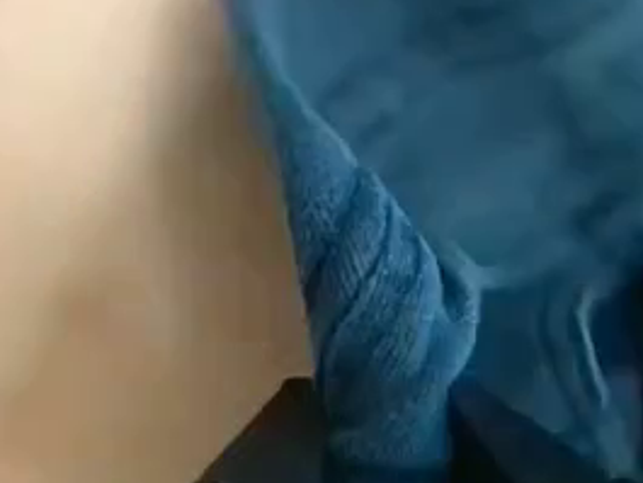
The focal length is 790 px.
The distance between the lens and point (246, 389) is 0.144 metres.
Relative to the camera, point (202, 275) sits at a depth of 0.142 metres.
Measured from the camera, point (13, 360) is 0.130 metres away.
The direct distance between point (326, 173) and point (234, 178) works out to 0.041 metres.
